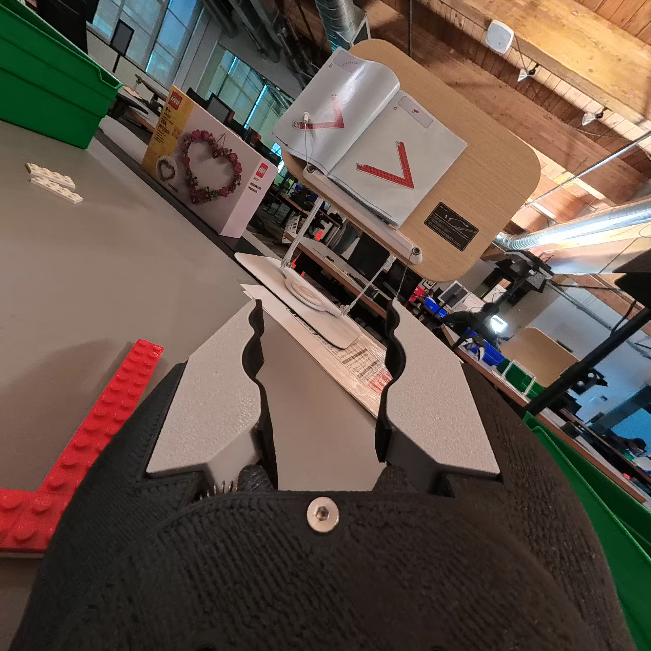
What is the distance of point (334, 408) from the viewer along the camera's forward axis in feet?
0.866

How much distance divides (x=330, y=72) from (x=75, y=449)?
51.9cm

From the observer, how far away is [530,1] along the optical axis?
7.760 ft

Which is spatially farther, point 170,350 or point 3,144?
point 3,144

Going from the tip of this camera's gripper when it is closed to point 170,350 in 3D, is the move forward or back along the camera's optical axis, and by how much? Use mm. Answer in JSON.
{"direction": "forward", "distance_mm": 40}

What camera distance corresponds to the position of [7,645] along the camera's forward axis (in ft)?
0.245

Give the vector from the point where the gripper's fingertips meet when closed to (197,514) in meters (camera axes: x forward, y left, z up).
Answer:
(-0.103, 0.023, -0.048)

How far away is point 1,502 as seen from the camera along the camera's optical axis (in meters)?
0.088

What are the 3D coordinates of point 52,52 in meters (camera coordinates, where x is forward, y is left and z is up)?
(0.288, 0.288, 0.289)

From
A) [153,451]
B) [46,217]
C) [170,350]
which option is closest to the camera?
[153,451]

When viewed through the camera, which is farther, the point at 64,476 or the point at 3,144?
the point at 3,144

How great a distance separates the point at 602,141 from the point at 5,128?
16.619ft

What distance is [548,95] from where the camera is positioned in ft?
10.486

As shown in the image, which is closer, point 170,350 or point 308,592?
point 308,592

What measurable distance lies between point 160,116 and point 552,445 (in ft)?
2.208

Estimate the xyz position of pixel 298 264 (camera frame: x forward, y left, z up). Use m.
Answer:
(1.805, 0.180, 0.400)

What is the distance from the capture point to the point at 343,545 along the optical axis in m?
0.046

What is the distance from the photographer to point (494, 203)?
38.3 centimetres

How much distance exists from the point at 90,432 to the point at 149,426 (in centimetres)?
7.8

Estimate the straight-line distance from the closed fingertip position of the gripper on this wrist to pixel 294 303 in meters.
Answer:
0.261

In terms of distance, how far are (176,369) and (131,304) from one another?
153mm

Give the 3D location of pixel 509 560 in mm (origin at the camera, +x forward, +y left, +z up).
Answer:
(45, -30, -38)

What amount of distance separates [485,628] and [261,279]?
396mm

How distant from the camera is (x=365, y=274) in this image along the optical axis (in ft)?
8.277

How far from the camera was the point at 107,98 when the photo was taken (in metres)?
0.354

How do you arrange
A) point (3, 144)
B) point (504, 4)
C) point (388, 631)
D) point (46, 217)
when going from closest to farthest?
point (388, 631)
point (46, 217)
point (3, 144)
point (504, 4)

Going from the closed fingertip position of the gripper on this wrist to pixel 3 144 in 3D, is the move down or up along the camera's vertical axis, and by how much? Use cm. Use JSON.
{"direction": "up", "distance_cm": 16.2}
